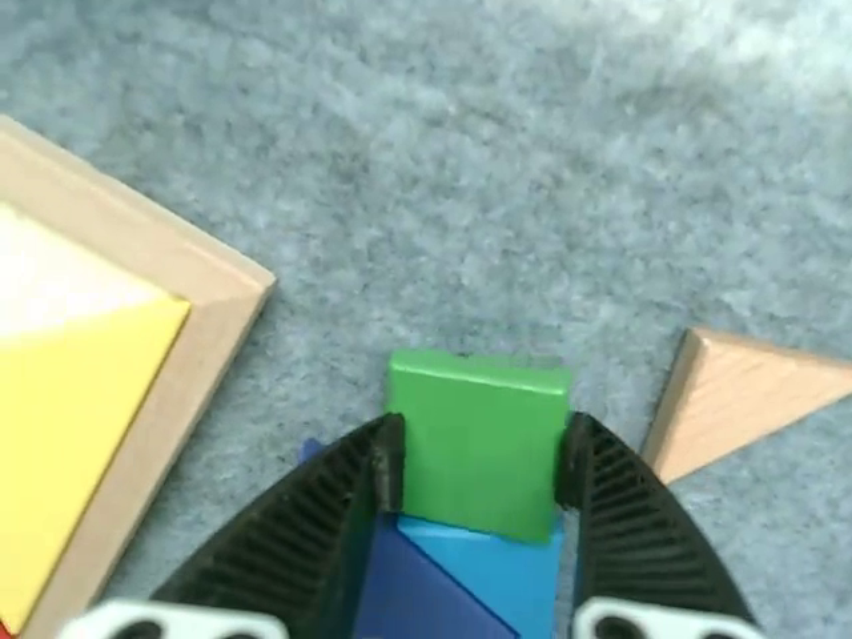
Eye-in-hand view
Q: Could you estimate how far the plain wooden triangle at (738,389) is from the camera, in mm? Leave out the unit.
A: 110
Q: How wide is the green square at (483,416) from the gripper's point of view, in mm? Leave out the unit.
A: 29
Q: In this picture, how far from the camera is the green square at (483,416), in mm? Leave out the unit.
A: 112
